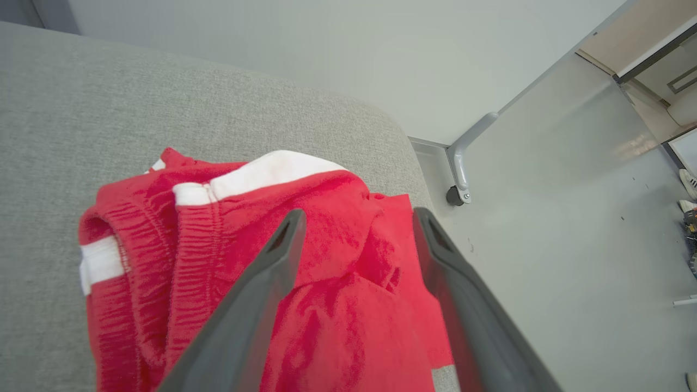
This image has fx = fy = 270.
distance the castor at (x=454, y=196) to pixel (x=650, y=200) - 203.5 centimeters
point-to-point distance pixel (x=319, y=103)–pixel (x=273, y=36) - 30.0 centimeters
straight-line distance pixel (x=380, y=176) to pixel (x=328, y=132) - 7.5 centimeters
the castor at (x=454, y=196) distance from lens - 85.9 centimeters
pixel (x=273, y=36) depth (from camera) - 51.1 centimeters
